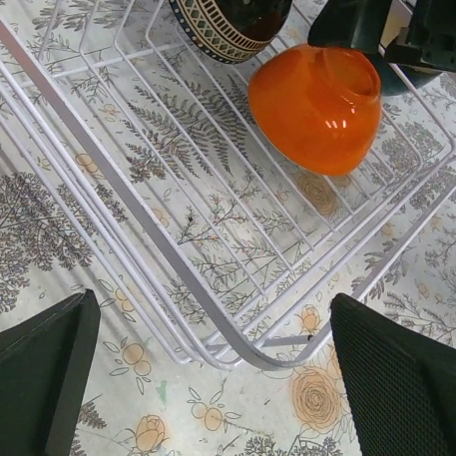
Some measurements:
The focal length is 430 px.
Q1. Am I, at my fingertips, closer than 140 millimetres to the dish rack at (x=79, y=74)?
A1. no

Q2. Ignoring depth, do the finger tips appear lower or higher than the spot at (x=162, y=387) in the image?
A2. higher

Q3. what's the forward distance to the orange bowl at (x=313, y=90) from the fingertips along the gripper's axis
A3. about 202 millimetres

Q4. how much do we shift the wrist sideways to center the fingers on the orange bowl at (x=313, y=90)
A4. right: 71 millimetres

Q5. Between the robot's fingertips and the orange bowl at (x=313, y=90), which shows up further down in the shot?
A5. the robot's fingertips

